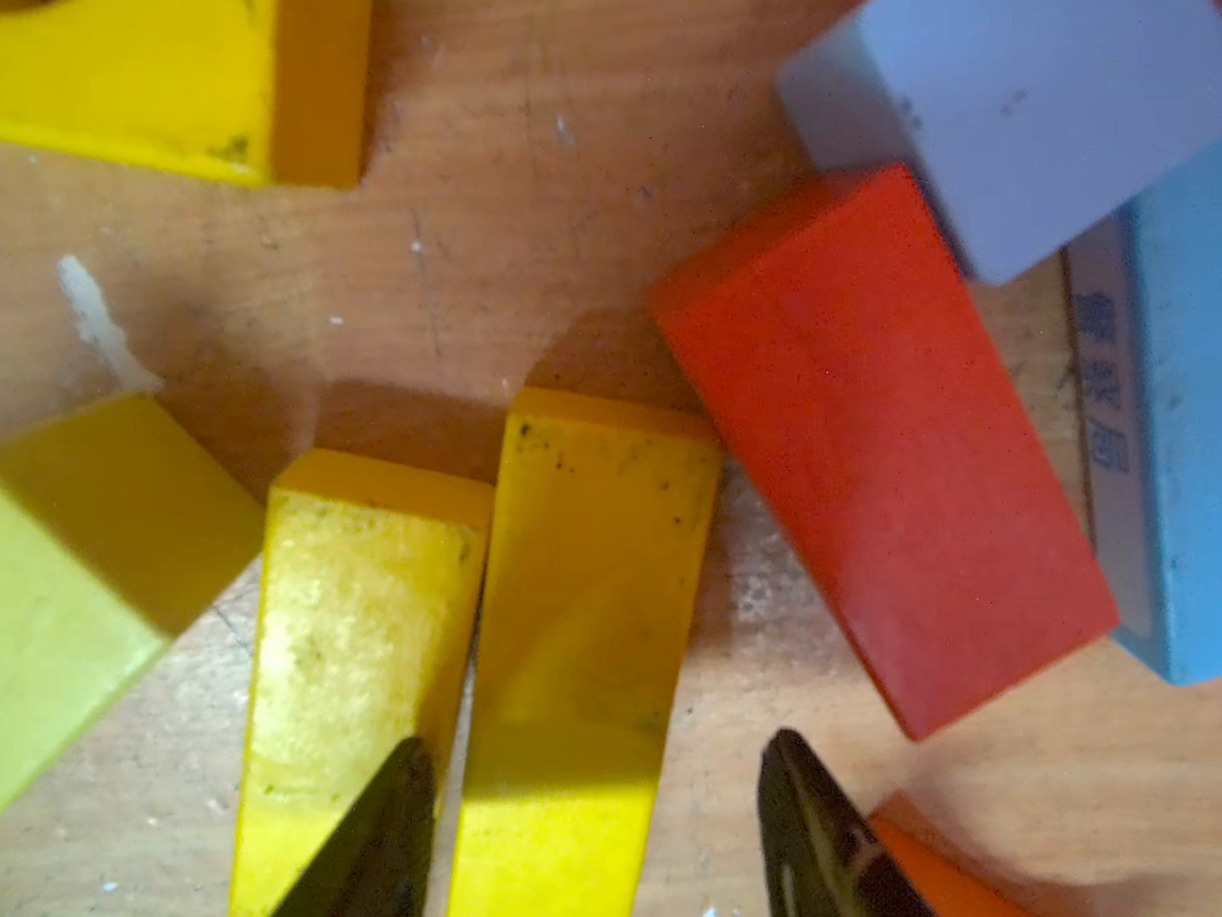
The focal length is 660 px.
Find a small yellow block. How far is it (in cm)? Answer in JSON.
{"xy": [373, 529], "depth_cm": 9.1}
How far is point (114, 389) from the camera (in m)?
0.100
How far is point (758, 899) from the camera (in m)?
0.124
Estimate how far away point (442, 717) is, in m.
0.099
